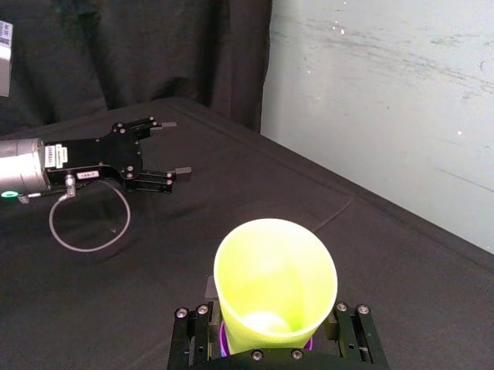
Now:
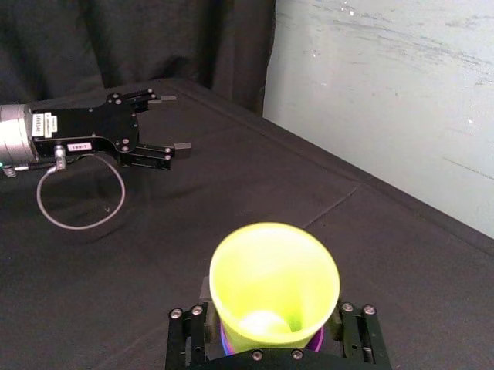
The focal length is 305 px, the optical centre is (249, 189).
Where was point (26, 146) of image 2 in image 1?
[40, 177]
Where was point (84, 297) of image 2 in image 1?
[95, 316]
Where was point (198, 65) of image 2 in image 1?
[197, 85]
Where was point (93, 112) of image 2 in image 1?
[99, 142]
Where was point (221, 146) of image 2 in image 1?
[221, 165]
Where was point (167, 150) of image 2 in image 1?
[169, 175]
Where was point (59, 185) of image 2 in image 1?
[68, 207]
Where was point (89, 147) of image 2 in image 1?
[97, 175]
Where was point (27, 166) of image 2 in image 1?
[39, 193]
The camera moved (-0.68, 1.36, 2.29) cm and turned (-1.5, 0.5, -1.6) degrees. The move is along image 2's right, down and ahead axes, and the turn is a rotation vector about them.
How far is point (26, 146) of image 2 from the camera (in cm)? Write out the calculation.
Same point in image 1: (40, 177)
Lens distortion: small
Corrected for the turn = (40, 177) rotated by (1.5, -0.5, 1.6) degrees = (36, 163)
Disparity in y = 163 - 146 = 17 px
Pixels from centre = 163 - 189 = -26 px
Depth = (focal length * move down - pixels from centre * move ahead) / disparity = (305 * 1.36 - (-26) * 2.29) / 17 = (414.8 - (-59.54)) / 17 = 474.34 / 17 = 27.9 cm
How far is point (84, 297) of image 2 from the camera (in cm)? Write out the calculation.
Same point in image 1: (95, 316)
Lens distortion: small
Corrected for the turn = (95, 316) rotated by (1.5, -0.5, 1.6) degrees = (90, 303)
Disparity in x = 90 - 84 = 6 px, too small to triangulate
Depth: about 29.2 cm
